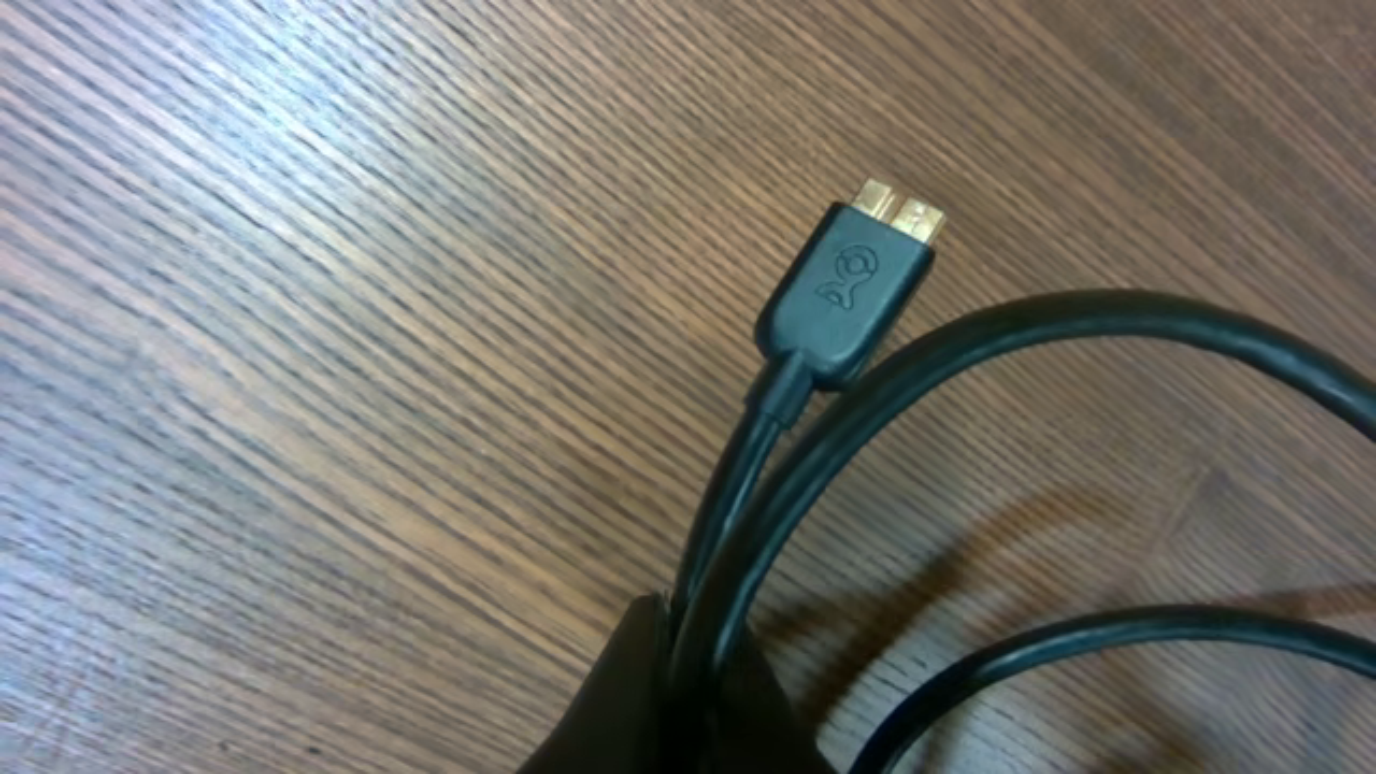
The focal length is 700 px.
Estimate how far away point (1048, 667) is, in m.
0.134
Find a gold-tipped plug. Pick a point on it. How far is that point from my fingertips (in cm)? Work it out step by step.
Where the fingertips would meet: pixel (683, 636), depth ≈ 9.5 cm
Gold-tipped plug: pixel (910, 216), depth ≈ 8.9 cm
Ahead = object depth - fingertip depth = 8.9 - 9.5 = -0.6 cm
Right of the fingertips ≈ 2.9 cm
Down from the fingertips ≈ -5.6 cm
Distance = √(ahead² + right² + down²) = √((-0.6)² + 2.9² + (-5.6)²) = 6.3 cm
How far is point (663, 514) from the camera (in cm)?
11.7
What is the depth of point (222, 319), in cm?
10.1
